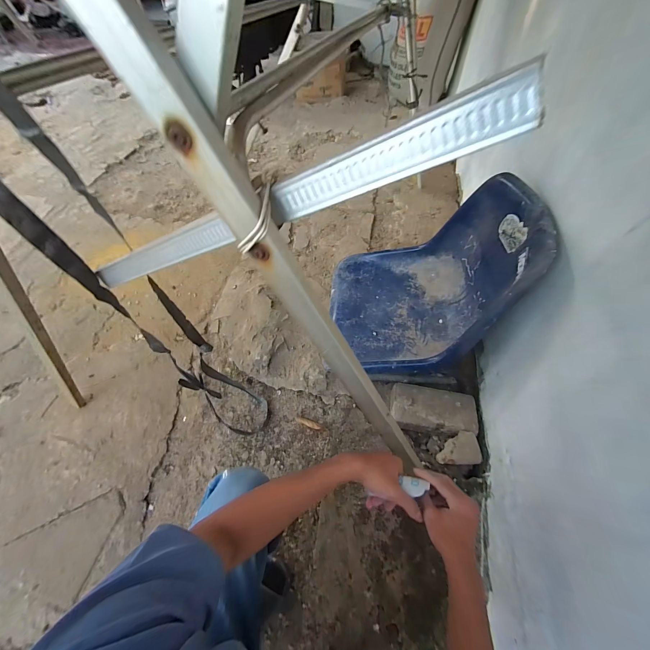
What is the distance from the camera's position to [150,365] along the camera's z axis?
36.05 inches

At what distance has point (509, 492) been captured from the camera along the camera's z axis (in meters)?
0.61

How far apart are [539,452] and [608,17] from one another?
779 millimetres

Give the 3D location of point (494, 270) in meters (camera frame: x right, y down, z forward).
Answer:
(0.409, -0.132, 0.696)

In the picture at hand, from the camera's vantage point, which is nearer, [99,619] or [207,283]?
[99,619]

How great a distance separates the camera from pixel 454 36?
1.66 meters

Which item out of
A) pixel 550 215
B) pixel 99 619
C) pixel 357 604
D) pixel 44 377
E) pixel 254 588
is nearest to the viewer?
pixel 99 619

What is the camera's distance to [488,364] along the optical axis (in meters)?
0.78

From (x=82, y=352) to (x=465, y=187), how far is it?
5.264 feet

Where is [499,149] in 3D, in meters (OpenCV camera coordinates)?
(0.575, -0.580, 0.953)

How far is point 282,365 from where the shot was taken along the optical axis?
884mm

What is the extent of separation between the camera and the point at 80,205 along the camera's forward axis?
1456 mm

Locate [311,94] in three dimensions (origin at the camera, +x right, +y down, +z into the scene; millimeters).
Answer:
(-96, -1596, 1993)

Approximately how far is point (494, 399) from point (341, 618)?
0.61 m

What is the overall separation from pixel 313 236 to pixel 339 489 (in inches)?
36.88

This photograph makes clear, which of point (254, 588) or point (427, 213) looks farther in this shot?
point (427, 213)

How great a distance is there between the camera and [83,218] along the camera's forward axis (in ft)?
4.54

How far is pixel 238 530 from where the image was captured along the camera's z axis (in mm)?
358

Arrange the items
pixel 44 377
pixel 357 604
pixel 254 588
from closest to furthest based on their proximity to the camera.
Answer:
pixel 254 588 < pixel 357 604 < pixel 44 377

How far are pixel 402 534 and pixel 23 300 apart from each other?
900mm

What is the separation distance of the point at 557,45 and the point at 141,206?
5.366 feet

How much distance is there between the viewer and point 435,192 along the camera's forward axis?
138.6 centimetres
